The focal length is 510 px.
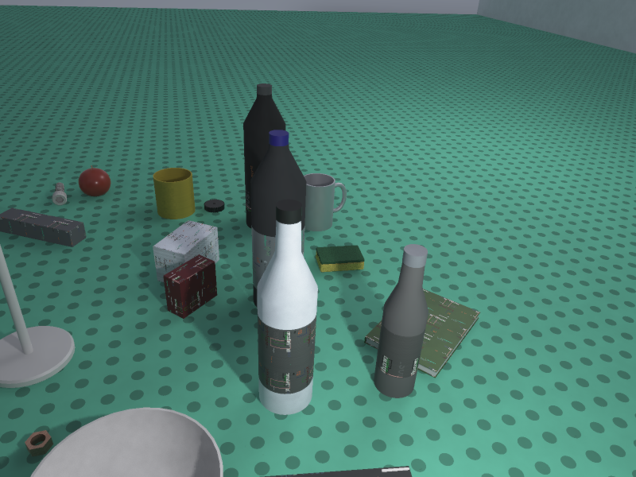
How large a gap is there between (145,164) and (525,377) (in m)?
1.119

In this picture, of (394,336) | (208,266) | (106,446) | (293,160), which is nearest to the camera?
(106,446)

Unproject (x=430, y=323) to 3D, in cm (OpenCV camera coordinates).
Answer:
(19.1, 14.3, 85.7)

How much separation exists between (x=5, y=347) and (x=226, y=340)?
32.9 centimetres

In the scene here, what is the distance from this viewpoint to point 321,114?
76.44 inches

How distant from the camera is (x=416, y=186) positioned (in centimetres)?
138.5

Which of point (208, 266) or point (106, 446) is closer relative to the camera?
point (106, 446)

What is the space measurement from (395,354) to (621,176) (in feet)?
3.943

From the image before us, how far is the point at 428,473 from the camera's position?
0.624 m

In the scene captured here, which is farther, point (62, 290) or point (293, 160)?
point (62, 290)

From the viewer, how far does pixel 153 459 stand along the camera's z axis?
60.5cm

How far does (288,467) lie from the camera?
24.51 inches

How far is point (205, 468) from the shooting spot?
576mm

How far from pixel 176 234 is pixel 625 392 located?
78.6 cm

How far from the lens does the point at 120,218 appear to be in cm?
115.4

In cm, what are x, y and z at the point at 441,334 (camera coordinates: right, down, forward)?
(20.4, 15.8, 83.3)

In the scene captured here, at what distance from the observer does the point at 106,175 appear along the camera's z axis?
1.231m

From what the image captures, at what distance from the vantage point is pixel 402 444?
0.660 meters

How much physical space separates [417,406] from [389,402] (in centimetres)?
4.0

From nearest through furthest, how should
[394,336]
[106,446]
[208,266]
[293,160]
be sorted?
[106,446], [394,336], [293,160], [208,266]

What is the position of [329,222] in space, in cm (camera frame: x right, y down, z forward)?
(2.6, -3.7, 114.6)

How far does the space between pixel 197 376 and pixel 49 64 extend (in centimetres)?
230.2

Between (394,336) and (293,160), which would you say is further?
(293,160)
